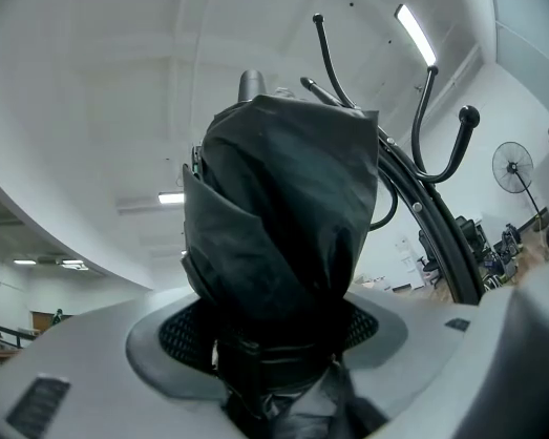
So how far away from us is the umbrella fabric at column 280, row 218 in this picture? I'd say 0.073 m.
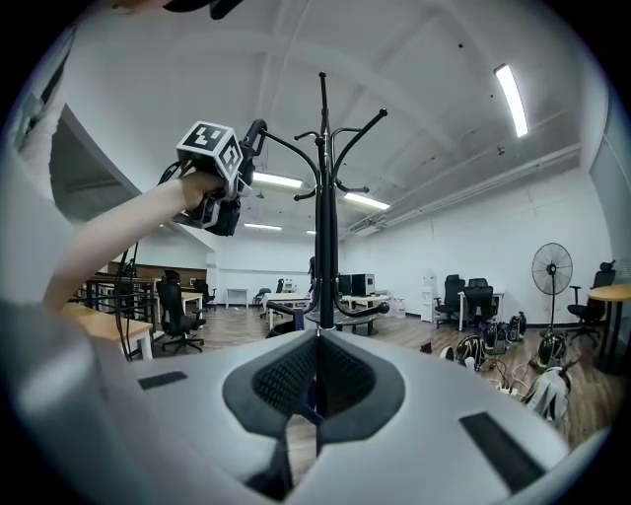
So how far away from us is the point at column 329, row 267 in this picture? I'd say 0.335 m.
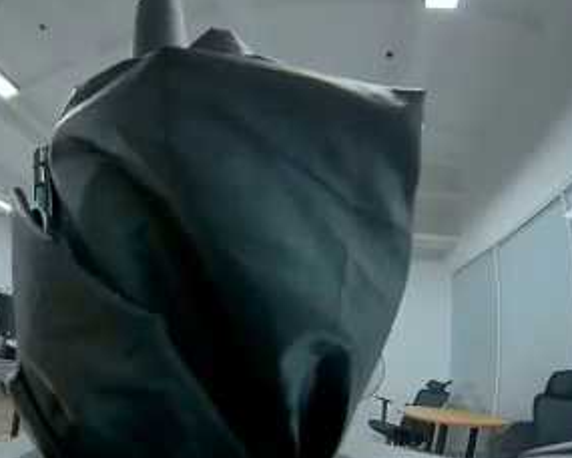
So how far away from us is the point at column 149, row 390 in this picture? I'd say 0.058 m.
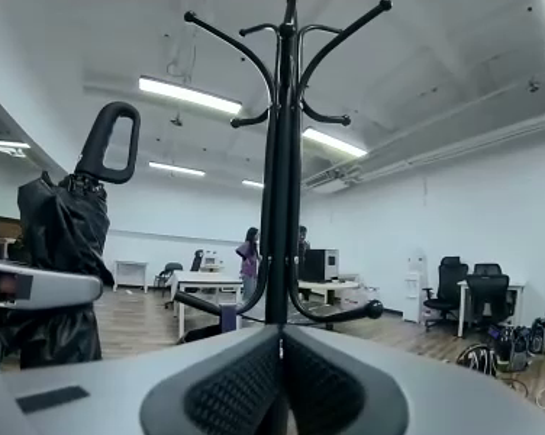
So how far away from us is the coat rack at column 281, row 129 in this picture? I'd say 0.316 m.
